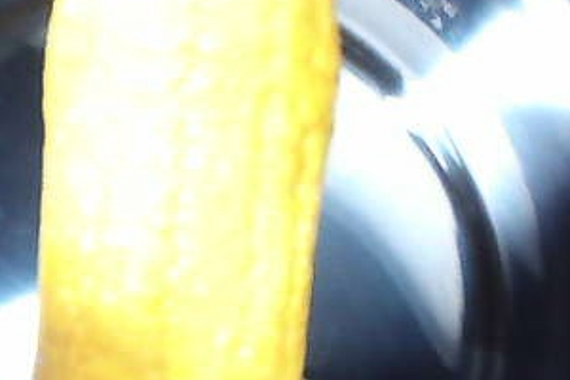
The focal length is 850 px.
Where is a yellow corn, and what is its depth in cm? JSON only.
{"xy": [177, 266], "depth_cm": 9.3}
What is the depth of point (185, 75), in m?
0.092
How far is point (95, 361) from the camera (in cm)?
9.6
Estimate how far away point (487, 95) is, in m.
0.156
